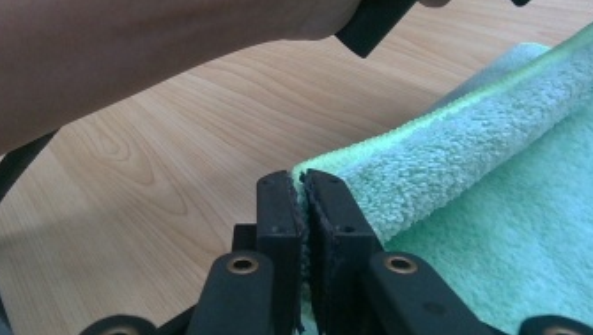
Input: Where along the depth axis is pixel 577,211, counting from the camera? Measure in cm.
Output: 18.8 cm.
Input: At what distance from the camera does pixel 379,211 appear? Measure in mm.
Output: 126 mm.
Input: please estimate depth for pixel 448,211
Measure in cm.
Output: 19.5 cm.
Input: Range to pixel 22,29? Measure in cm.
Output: 11.3 cm.
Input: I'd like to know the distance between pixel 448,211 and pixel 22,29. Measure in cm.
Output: 19.0 cm.
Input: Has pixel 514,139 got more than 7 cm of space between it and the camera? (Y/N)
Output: Y.
